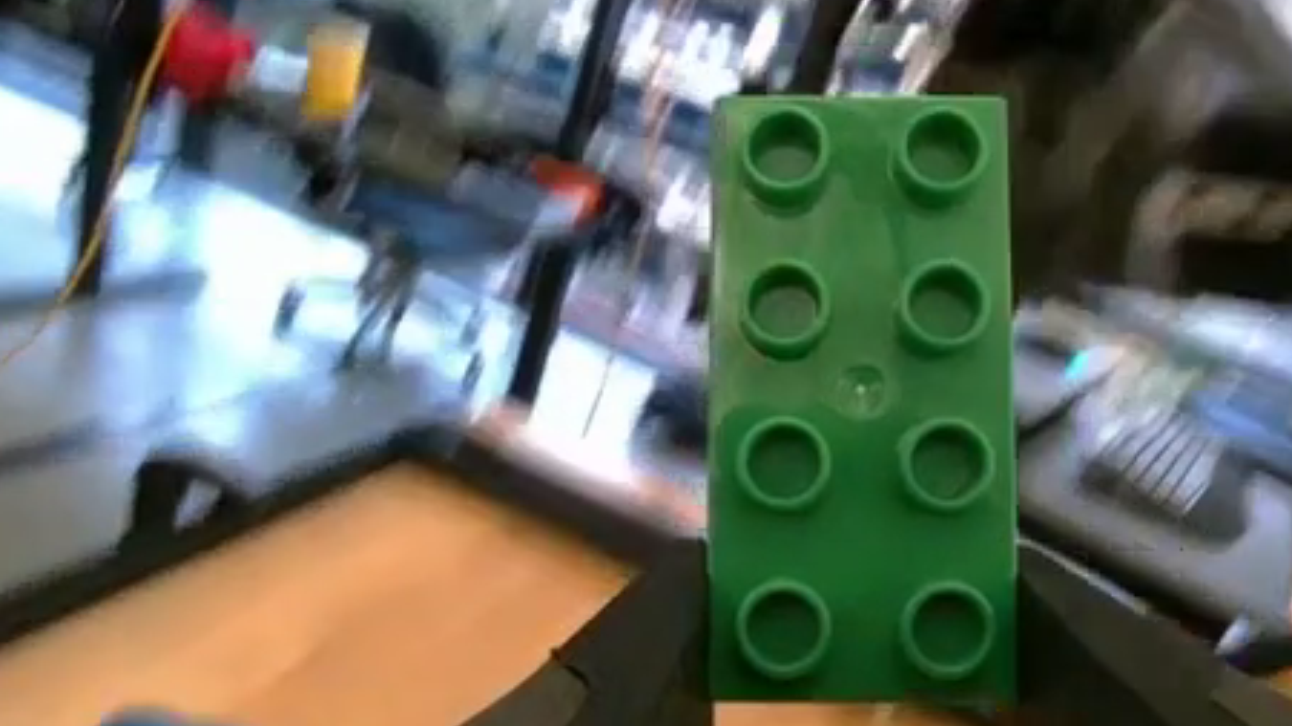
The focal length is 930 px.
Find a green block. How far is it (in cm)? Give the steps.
Location: (859, 308)
Edge pixels: (862, 99), (862, 698)
Span in pixels = 698 - 99 = 599 px
Physical span ~ 6.5 cm
Depth = focal length * physical span / span in pixels = 930 * 6.5 / 599 = 10.1 cm
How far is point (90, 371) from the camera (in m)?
2.273
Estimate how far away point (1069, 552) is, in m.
0.960
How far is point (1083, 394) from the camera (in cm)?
130.7
